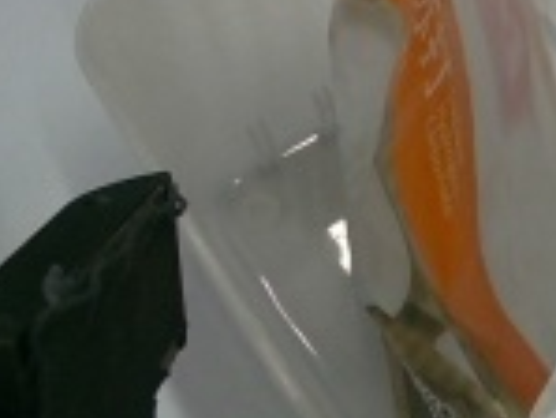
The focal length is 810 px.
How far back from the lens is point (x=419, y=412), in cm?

The camera is 22.5 centimeters from point (x=419, y=412).

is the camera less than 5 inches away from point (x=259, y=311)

No.

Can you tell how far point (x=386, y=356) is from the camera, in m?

It's 0.243 meters away.

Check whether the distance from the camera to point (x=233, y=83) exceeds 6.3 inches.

Yes.

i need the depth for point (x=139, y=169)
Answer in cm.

That's 29.2 centimeters.

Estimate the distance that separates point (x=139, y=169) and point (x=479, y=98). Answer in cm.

I'd say 18.9 centimeters.

